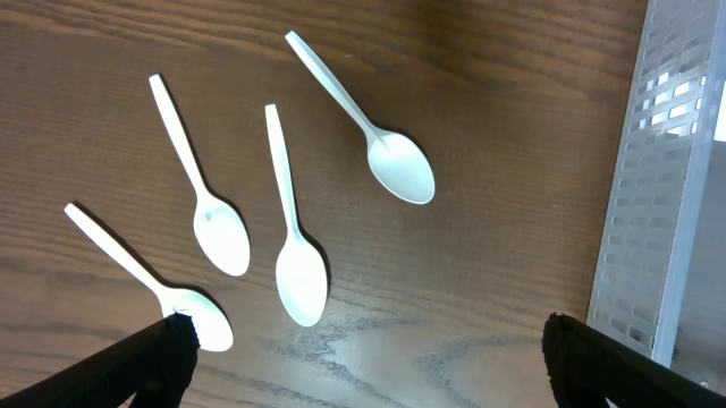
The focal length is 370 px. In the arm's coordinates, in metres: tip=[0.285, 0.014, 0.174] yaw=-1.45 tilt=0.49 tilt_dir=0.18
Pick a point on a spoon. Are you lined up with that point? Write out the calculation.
Spoon: pixel (183, 300)
Going straight down, the gripper lands at: (371, 258)
Error right in the image: about -0.145 m
Error up in the image: about -0.036 m
Image right, in the arm's axes = (cos(yaw), sin(yaw)) = (cos(-1.45), sin(-1.45)) = (0.121, -0.993)
Image up, in the arm's axes = (-sin(yaw), cos(yaw)) = (0.993, 0.121)
Move = error right * image right + error up * image up = -0.145 * (0.121, -0.993) + (-0.036) * (0.993, 0.121) = (-0.053, 0.140) m
New position = tip + move = (0.285, 0.014) + (-0.053, 0.140) = (0.232, 0.154) m
Length of the move = sqrt((-0.053)^2 + 0.140^2) = 0.150 m
Lined up (within 0.02 m)? 0.150 >= 0.02, so no
